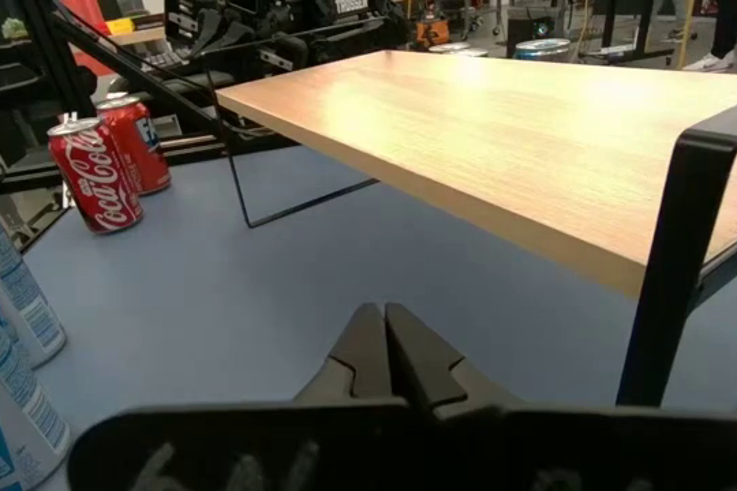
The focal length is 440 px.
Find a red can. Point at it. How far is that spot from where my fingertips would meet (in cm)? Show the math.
Where the fingertips would meet: pixel (383, 323), depth ≈ 10.9 cm
Red can: pixel (83, 147), depth ≈ 49.0 cm
Forward = object depth - fingertip depth = 49.0 - 10.9 = 38.1 cm
Right of the fingertips ≈ -29.8 cm
Down from the fingertips ≈ -13.1 cm
Straight-line distance = √(forward² + right² + down²) = √(38.1² + (-29.8)² + (-13.1)²) = 50.1 cm
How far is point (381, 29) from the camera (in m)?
0.761
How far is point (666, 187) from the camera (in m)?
0.096
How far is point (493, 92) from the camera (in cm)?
26.9
